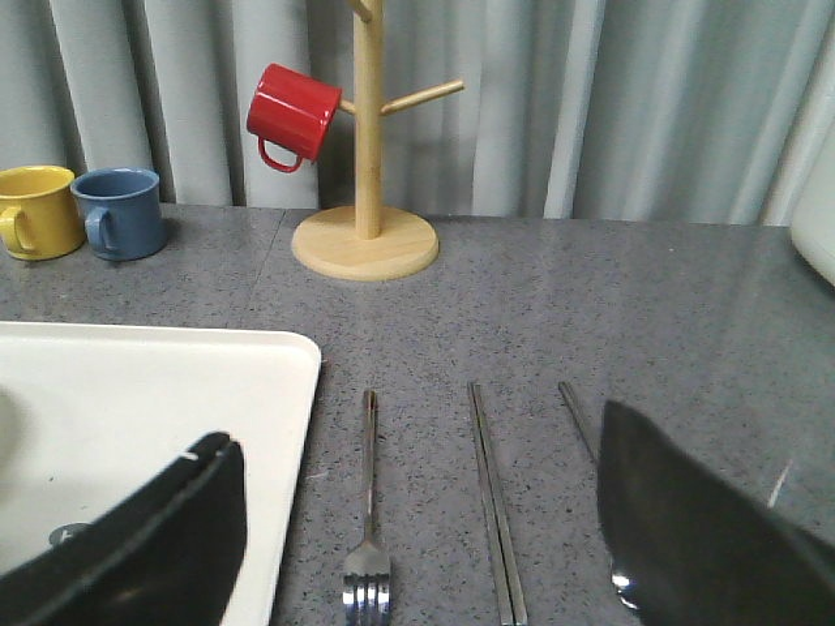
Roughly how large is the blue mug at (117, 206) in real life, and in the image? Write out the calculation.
Physical size ~ 9.2 cm
Edges: (112, 168), (125, 260)
Size in pixels = sqrt((125 - 112)**2 + (260 - 168)**2) = 93 px
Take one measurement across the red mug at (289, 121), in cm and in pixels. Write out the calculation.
Physical size ~ 6.7 cm
Edges: (250, 106), (323, 134)
Size in pixels = sqrt((323 - 250)**2 + (134 - 106)**2) = 78 px
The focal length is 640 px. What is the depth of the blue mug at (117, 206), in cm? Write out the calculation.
Depth = focal length * physical size / size in pixels = 640 * 9.2 / 93 = 63.3 cm
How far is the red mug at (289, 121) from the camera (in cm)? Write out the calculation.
Depth = focal length * physical size / size in pixels = 640 * 6.7 / 78 = 55.0 cm
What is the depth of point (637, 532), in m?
0.100
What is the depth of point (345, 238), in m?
0.647
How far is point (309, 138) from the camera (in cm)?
58.1
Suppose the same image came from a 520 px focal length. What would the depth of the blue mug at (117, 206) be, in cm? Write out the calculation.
Depth = focal length * physical size / size in pixels = 520 * 9.2 / 93 = 51.4 cm
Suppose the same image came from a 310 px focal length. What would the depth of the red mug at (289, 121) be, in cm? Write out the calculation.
Depth = focal length * physical size / size in pixels = 310 * 6.7 / 78 = 26.6 cm
